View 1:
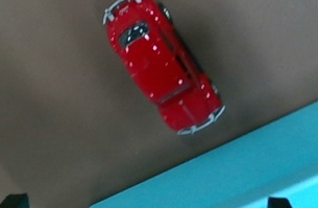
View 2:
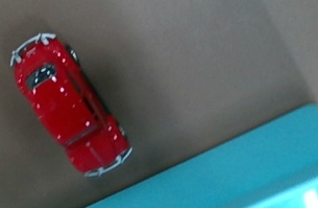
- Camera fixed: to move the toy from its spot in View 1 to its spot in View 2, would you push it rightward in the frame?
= no
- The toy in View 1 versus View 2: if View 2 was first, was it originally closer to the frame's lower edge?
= yes
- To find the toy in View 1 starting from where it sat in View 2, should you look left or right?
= right
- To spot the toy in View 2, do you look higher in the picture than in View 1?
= no
